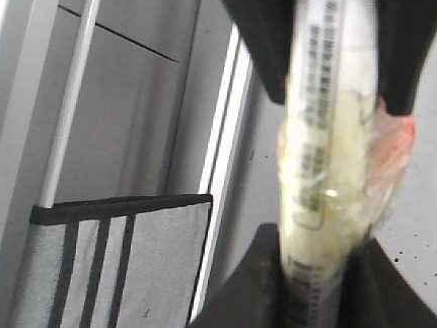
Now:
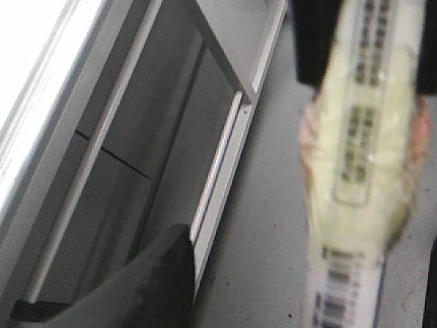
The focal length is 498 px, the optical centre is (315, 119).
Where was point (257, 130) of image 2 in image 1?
hidden
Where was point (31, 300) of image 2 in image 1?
[47, 204]
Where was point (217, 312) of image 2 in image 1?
[259, 182]
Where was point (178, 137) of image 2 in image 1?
[201, 14]
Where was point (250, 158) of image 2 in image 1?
hidden
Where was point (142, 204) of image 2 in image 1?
[173, 86]
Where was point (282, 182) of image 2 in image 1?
hidden
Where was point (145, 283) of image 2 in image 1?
on the gripper
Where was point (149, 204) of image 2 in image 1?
[181, 85]
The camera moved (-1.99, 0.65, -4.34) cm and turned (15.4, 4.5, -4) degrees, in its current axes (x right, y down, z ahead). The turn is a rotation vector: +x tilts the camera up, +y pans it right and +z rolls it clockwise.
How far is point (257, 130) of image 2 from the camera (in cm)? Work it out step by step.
In image 1: hidden, so can't triangulate
Depth ≈ 114.3 cm
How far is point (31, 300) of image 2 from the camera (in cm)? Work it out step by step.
In image 1: (47, 204)
Lens distortion: small
Corrected for the turn = (47, 204) rotated by (-15.4, -4.5, 4) degrees = (-43, 337)
Shift in x = -43 − 31 = -74 px
Pixels from centre = -43 − 315 = -358 px
Depth = (focal length × move right − pixels from centre × move ahead) / shift = (498 × (-1.99) − (-358) × (-4.34)) / (-74) = (-991.02 − 1553.72) / (-74) = -2544.74 / (-74) = 34.4 cm
